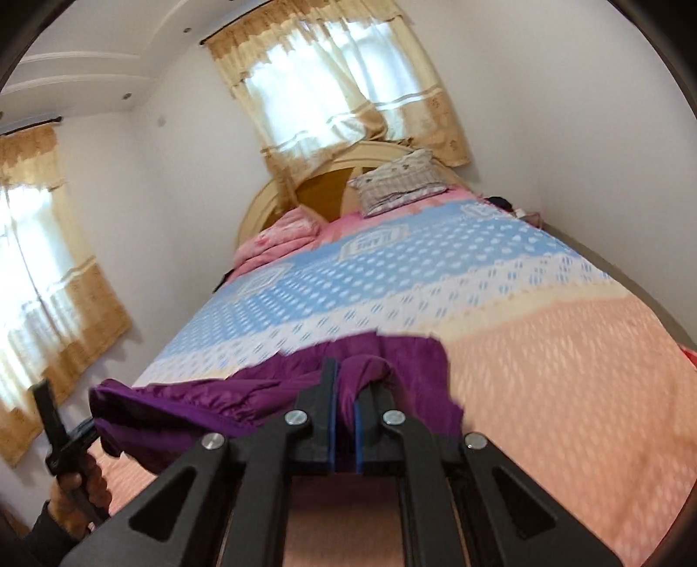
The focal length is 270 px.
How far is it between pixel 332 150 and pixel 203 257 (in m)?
1.51

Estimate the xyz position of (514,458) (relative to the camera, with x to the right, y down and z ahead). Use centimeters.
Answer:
(19.6, 18.2, 21.3)

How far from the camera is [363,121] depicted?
4.847 ft

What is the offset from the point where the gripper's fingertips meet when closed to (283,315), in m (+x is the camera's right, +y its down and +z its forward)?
(-0.183, 0.018, 0.690)

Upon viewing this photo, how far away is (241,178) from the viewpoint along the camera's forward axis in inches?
72.75

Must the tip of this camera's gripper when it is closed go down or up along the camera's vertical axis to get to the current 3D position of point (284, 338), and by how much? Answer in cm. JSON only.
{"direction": "down", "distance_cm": 7.0}

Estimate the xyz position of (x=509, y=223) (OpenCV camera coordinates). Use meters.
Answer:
(0.570, -0.251, 0.751)

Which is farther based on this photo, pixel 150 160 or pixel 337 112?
pixel 150 160

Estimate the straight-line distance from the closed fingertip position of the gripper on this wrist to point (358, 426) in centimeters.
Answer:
5.1

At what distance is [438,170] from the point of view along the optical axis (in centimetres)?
150.8

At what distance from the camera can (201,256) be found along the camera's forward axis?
224.1cm

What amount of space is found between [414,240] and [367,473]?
36.49 inches

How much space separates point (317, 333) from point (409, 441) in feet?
1.92

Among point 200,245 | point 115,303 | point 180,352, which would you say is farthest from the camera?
point 200,245

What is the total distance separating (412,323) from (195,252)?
2.33 metres

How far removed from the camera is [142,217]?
178.1cm

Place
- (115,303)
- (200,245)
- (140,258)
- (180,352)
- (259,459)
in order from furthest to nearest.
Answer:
(200,245)
(140,258)
(115,303)
(180,352)
(259,459)

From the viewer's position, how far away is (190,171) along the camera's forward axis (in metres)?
1.85

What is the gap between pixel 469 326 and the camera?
1.467 ft

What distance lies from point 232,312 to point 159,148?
2.04m

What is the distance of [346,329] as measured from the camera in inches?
23.94

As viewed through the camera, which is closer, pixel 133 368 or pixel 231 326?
pixel 231 326

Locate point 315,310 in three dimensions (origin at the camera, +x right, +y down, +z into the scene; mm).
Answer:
(-75, 36, 758)

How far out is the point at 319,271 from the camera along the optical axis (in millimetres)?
1025

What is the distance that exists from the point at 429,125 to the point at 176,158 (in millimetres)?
2104

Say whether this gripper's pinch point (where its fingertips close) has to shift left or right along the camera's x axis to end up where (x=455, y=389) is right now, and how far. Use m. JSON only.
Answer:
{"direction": "right", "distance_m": 0.164}
